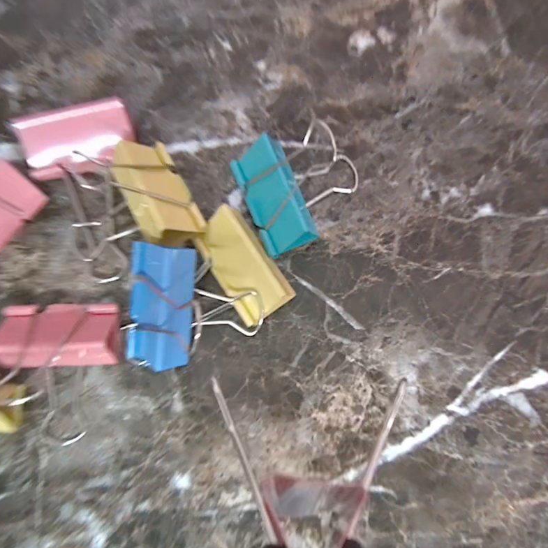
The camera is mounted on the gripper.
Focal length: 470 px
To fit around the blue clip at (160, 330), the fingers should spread 29 mm.
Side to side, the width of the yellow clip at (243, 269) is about 27 mm.
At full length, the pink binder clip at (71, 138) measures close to 53 mm.
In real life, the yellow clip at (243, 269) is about 51 mm long.
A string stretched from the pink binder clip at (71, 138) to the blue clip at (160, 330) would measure 102 mm.
